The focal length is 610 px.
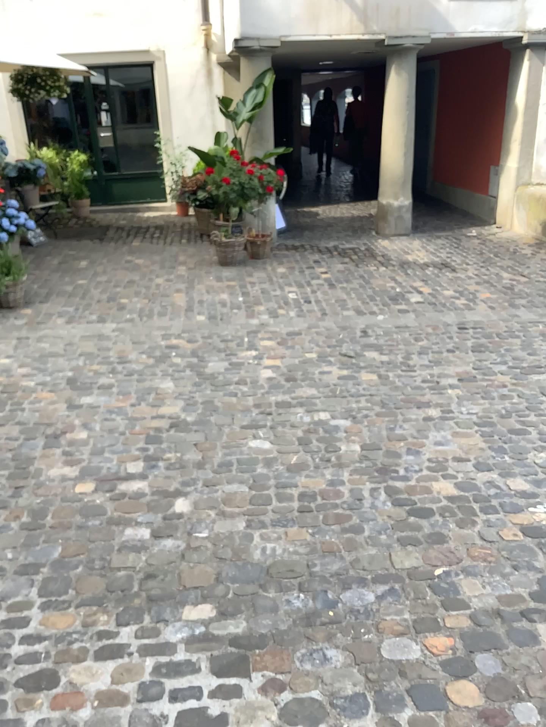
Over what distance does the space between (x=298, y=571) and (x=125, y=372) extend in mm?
2026

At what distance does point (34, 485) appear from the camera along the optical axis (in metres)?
2.62

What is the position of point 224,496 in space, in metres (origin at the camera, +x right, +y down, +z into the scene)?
(-0.20, 0.60, 2.57)

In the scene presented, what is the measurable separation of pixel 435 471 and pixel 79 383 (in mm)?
2094

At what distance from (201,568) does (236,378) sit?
168 cm

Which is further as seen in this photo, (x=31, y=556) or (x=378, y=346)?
(x=378, y=346)

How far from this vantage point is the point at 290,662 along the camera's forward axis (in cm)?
178

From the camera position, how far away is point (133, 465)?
2.78 m

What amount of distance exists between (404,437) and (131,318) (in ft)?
8.44

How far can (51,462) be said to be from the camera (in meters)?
2.79

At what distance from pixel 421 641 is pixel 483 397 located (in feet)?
6.24

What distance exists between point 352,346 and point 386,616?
2460 mm

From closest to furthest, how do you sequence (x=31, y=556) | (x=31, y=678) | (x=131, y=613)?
1. (x=31, y=678)
2. (x=131, y=613)
3. (x=31, y=556)

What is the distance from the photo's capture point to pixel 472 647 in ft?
6.06

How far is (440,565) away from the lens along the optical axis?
7.17 ft

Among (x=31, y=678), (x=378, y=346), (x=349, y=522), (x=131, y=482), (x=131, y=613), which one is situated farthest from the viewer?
(x=378, y=346)

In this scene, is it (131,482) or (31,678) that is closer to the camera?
(31,678)

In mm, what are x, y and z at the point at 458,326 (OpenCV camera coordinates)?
(1413, -220, 4645)

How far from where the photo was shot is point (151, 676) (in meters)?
1.74

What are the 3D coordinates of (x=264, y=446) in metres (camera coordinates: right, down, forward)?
(-0.04, 0.44, 2.98)

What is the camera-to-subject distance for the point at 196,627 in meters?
1.91

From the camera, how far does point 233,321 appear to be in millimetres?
4715
